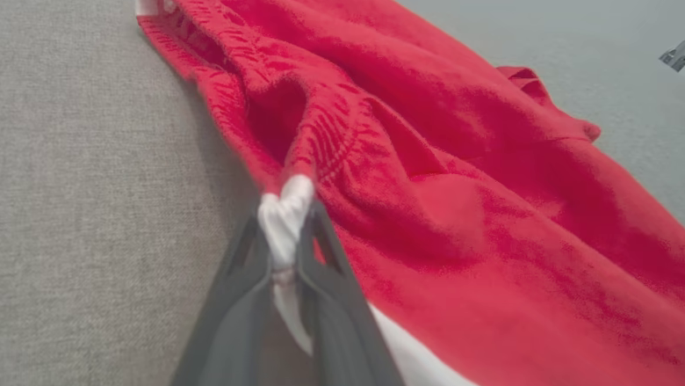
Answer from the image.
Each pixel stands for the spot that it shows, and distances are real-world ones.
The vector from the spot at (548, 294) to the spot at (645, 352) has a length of 0.04 meters.
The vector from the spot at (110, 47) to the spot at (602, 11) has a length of 0.96 meters.
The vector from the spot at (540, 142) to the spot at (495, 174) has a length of 0.02 meters.
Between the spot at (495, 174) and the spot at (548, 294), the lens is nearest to the spot at (548, 294).
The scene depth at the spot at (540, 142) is 0.19 meters.
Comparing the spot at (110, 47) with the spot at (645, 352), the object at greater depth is the spot at (110, 47).
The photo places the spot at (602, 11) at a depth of 0.87 meters.
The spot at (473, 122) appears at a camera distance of 0.19 meters.
